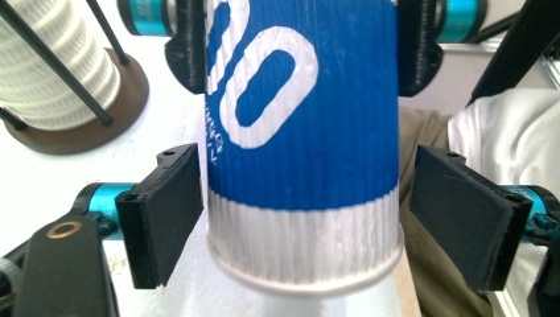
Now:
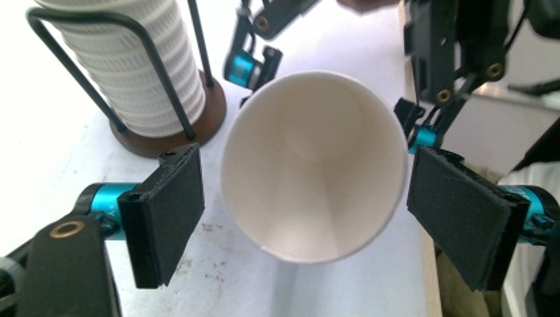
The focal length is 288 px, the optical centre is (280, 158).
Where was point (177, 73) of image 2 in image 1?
[65, 45]
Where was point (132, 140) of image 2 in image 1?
[37, 138]
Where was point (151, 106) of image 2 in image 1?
[43, 90]
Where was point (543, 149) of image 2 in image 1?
[485, 85]
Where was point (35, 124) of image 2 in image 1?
out of view
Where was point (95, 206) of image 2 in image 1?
on the gripper
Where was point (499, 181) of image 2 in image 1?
[449, 120]
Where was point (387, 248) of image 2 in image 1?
hidden
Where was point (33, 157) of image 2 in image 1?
out of view
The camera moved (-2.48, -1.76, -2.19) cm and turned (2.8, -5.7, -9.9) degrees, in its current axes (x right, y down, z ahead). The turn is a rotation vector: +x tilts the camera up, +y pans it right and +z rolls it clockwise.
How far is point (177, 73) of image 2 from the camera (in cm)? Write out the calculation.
Match in image 1: (65, 45)
Lens distortion: small
With the camera's turn undone = (65, 45) rotated by (-2.8, 5.7, 9.9) degrees = (129, 37)
Disparity in x = 129 - 177 = -48 px
Pixels from centre = 129 - 280 = -151 px
Depth = (focal length * move right - pixels from centre * move ahead) / disparity = (288 * (-2.48) - (-151) * (-2.19)) / (-48) = (-714.24 - 330.69) / (-48) = -1044.93 / (-48) = 21.8 cm
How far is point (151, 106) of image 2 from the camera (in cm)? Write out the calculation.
Match in image 1: (43, 90)
Lens distortion: small
With the camera's turn undone = (43, 90) rotated by (-2.8, 5.7, 9.9) degrees = (102, 75)
Disparity in x = 102 - 151 = -49 px
Pixels from centre = 102 - 280 = -178 px
Depth = (focal length * move right - pixels from centre * move ahead) / disparity = (288 * (-2.48) - (-178) * (-2.19)) / (-49) = (-714.24 - 389.82) / (-49) = -1104.06 / (-49) = 22.5 cm
